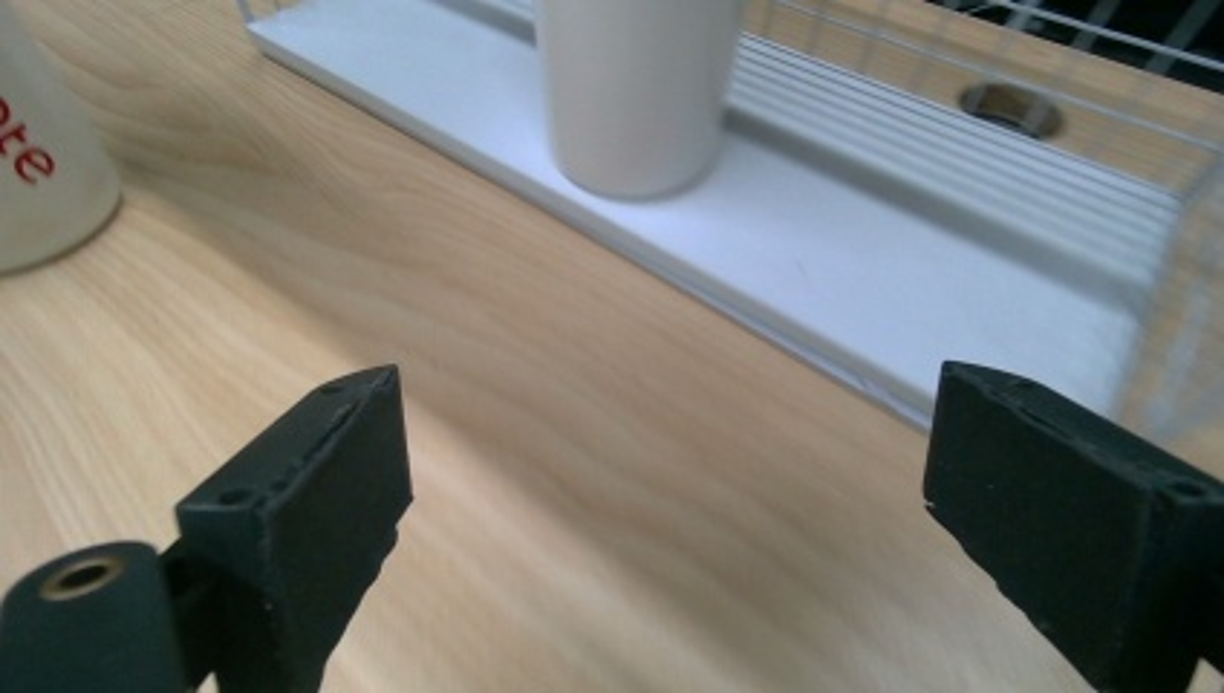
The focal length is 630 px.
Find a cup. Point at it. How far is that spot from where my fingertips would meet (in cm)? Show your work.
Where the fingertips would meet: pixel (660, 382), depth: about 11.2 cm
Cup: pixel (639, 53), depth: about 20.3 cm
Ahead = object depth - fingertip depth = 20.3 - 11.2 = 9.1 cm
Right of the fingertips: about 0.0 cm
Down from the fingertips: about -10.1 cm
Distance = sqrt(ahead^2 + right^2 + down^2) = sqrt(9.1^2 + 0.0^2 + (-10.1)^2) = 13.6 cm
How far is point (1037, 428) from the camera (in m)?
0.07
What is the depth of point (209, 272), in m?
0.23
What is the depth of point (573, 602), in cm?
16.4
